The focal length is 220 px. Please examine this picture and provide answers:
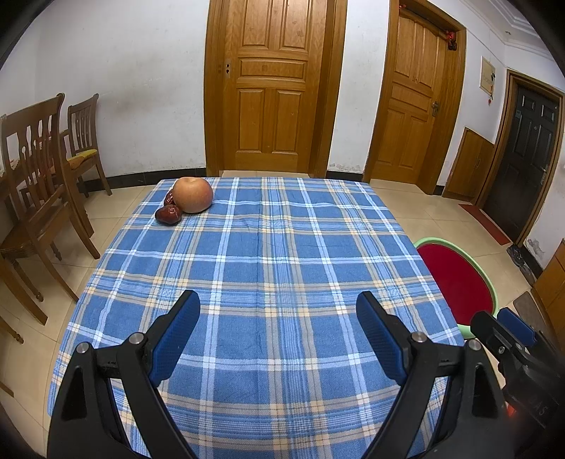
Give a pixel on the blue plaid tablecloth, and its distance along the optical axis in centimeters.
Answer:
(283,247), 32.5 centimeters

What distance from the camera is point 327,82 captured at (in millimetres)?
1289

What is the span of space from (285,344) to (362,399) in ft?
0.338

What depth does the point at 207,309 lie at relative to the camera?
23.2 centimetres

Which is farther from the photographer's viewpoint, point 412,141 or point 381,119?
point 412,141

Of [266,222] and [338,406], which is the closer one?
[338,406]

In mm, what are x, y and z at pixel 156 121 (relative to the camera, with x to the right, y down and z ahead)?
(-940, -851, 1300)

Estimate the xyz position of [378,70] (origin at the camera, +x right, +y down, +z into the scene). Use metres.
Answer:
(0.756, -1.251, 1.188)

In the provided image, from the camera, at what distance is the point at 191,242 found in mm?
320

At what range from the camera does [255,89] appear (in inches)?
57.28

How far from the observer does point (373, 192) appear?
19.64 inches

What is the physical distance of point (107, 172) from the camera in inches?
56.99

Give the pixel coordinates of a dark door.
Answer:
(523, 170)

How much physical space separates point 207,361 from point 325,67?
73.19 inches

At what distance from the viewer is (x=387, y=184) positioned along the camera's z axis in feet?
6.484

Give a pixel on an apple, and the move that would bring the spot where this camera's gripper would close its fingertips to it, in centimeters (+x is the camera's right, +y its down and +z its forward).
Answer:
(192, 194), offset (-14.9, -10.2, 21.8)

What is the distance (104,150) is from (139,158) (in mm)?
389

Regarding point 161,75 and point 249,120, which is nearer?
point 161,75

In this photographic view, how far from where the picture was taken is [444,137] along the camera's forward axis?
5.143 ft

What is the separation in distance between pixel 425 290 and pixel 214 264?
0.315m
